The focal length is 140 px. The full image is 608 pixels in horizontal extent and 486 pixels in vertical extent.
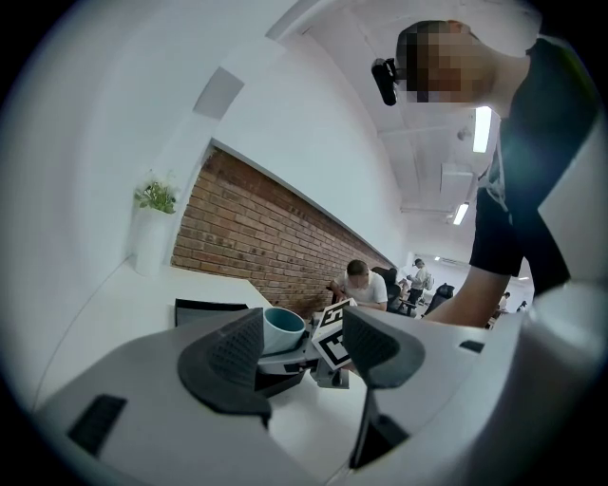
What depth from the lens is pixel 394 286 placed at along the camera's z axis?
1299 millimetres

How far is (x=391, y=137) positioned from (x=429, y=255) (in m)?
4.027

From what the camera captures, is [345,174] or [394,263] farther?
[394,263]

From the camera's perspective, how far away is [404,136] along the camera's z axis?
5.072ft

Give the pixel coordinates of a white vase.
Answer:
(150, 243)

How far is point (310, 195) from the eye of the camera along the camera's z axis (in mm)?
1057

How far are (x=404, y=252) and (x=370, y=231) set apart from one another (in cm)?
349.8

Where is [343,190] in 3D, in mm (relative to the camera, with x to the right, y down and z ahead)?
(405, -493, 1332)

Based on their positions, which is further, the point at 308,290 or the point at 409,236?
the point at 409,236

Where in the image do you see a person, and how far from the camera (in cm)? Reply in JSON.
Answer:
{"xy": [360, 284], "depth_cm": 110.4}

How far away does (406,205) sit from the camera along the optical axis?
10.358 feet

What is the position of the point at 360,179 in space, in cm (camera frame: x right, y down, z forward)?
(67.8, -70.7, 152.6)

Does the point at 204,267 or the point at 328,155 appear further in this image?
the point at 328,155

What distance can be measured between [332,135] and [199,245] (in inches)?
52.54

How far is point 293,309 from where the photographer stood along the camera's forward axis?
4.430 ft

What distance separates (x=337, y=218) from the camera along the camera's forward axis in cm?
135.2

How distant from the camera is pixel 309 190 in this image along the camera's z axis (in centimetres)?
104.2

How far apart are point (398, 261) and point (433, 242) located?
1.309 meters

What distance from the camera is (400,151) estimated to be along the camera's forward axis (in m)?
1.849
